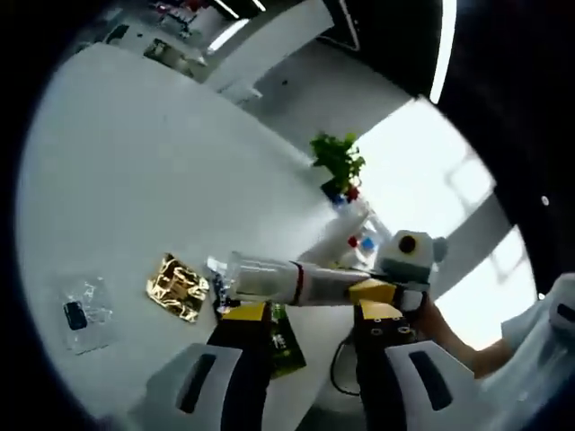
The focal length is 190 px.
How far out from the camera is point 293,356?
0.683 feet

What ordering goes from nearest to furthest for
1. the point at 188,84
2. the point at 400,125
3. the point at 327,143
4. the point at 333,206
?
1. the point at 188,84
2. the point at 327,143
3. the point at 333,206
4. the point at 400,125

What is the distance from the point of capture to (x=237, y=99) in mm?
1029

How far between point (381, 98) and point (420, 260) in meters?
2.88

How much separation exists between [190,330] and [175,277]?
5.8 cm

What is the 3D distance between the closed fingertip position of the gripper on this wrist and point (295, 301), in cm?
1.2

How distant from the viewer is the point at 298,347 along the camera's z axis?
22.4 centimetres

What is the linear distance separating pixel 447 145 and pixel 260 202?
2.77m

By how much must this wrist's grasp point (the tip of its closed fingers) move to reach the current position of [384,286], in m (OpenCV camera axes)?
(0.065, 0.002, 0.013)

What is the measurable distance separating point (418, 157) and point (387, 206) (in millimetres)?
823

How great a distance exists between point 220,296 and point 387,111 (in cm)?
288.1

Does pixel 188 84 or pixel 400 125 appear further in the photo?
pixel 400 125

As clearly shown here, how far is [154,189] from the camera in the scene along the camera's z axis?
7.82 inches

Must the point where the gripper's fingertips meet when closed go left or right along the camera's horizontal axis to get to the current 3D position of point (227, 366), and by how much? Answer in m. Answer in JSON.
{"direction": "left", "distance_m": 0.025}

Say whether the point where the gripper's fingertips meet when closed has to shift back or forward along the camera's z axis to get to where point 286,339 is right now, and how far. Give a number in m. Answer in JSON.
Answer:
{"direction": "forward", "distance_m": 0.098}

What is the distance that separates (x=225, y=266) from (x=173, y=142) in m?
0.27

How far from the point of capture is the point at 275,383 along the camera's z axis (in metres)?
0.16

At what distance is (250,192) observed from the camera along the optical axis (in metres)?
0.42

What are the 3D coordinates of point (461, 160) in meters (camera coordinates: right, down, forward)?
(2.154, -0.856, 1.901)

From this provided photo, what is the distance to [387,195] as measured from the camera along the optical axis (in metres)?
2.32

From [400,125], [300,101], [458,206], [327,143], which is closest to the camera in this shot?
[327,143]

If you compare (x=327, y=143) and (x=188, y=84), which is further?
(x=327, y=143)

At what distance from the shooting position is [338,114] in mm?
2409

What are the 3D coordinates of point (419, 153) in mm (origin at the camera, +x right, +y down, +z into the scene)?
(1518, -927, 2134)

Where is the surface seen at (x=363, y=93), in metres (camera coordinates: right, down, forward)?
(0.836, -1.884, 2.261)

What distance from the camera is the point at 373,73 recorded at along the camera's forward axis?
7.065ft

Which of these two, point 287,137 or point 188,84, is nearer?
point 188,84
